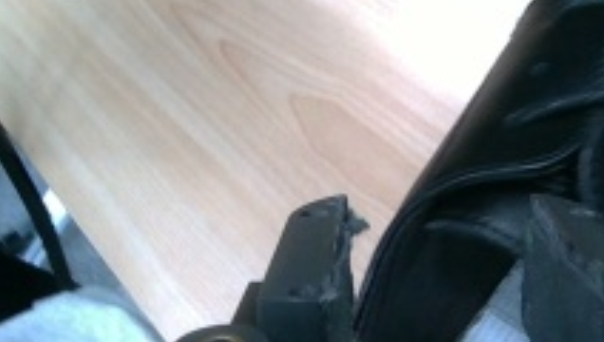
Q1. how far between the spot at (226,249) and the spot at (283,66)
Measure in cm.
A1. 9.1 centimeters

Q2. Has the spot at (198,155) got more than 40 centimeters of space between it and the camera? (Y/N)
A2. N

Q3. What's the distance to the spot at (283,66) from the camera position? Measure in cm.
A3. 30.4 centimeters

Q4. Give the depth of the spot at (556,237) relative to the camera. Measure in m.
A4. 0.085 meters

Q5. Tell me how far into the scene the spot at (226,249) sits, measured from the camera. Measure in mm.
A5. 294 millimeters

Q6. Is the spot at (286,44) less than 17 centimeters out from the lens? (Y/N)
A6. N

